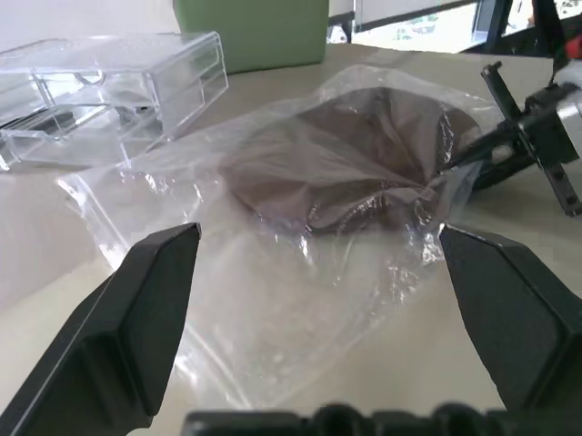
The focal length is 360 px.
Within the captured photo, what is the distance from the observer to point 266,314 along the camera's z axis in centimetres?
18.6

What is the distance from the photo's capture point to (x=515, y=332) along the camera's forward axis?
0.071 metres

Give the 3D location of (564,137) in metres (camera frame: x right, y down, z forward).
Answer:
(0.169, -0.051, 0.218)

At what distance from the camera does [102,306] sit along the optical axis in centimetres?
6.3

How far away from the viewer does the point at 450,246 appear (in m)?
0.098

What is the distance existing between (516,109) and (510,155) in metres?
0.031

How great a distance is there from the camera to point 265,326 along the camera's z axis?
0.589ft

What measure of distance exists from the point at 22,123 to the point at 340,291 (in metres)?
0.382

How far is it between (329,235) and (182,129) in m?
0.275

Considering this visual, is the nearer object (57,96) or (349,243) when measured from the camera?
(349,243)

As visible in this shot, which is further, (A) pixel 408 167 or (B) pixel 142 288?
(A) pixel 408 167

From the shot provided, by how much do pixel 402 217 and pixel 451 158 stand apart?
0.255ft

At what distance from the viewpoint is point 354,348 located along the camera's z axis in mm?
167

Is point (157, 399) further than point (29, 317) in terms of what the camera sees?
No

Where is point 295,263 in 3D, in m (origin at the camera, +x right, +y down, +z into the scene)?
(0.002, 0.026, 0.213)

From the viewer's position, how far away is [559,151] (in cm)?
22.3

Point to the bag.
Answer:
(274, 310)

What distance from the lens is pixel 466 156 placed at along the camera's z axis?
257mm
